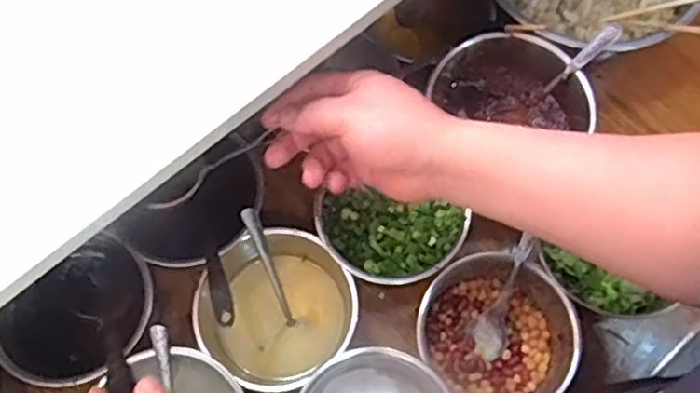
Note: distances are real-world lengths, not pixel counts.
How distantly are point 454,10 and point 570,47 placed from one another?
0.128 meters

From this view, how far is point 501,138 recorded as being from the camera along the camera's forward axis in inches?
17.68

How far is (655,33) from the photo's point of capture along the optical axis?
0.639 metres

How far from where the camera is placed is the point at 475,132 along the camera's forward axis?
454mm

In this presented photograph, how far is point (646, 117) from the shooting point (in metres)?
0.712

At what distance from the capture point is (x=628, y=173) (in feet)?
1.386

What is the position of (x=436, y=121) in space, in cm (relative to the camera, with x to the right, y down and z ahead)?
(5.9, -5.1, 46.0)

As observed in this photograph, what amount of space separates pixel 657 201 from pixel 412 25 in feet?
1.243

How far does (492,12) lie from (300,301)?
33.0cm

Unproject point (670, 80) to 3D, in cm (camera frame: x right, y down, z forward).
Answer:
(34.1, -12.3, 71.9)

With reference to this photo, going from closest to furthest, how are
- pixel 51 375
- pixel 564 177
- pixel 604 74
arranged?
pixel 564 177 → pixel 51 375 → pixel 604 74

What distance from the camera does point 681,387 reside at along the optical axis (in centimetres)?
27.1

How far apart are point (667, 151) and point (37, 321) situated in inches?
20.00

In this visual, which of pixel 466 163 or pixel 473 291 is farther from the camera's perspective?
pixel 473 291

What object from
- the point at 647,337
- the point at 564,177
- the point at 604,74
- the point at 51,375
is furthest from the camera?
the point at 604,74

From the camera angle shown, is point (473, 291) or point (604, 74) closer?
point (473, 291)

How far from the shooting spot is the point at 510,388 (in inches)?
23.60

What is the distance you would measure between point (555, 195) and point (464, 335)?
8.75 inches

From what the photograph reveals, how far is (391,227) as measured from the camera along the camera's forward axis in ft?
2.038

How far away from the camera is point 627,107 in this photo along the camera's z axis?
714 millimetres

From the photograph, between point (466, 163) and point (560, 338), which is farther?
point (560, 338)

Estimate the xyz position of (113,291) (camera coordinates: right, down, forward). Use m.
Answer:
(-0.215, 0.087, 0.625)

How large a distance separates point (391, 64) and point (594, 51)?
0.182 metres
